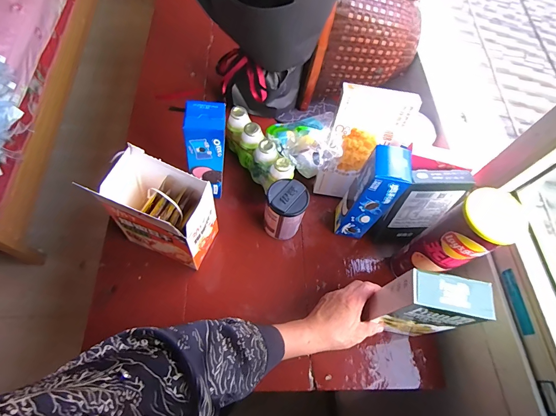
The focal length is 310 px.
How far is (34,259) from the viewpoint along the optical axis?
1271 millimetres

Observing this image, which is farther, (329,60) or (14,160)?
(14,160)

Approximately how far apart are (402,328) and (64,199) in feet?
4.906

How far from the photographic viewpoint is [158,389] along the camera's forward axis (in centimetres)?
27.4

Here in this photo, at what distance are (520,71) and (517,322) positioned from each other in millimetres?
554

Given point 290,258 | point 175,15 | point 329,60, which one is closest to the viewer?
point 290,258

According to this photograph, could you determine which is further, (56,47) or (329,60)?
(56,47)

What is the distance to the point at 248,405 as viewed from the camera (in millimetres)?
1181

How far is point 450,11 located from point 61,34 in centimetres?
174.3

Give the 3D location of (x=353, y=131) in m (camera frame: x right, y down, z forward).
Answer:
(0.117, -0.119, 0.512)

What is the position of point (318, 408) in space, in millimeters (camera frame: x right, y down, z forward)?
(156, 799, 1205)

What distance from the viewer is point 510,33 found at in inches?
28.72

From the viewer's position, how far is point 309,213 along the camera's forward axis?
592mm

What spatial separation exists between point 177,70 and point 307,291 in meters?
0.580

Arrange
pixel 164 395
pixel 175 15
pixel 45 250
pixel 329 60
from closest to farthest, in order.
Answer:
1. pixel 164 395
2. pixel 329 60
3. pixel 175 15
4. pixel 45 250

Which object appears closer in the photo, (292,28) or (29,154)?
(292,28)

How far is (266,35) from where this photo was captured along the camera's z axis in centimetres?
51.9

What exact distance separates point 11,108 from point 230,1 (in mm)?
1088

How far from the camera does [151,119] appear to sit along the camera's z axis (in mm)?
668

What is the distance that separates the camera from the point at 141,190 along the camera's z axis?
493mm

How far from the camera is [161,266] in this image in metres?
0.513

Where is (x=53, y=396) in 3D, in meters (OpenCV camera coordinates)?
(-0.154, 0.130, 0.200)

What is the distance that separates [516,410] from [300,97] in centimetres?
62.0
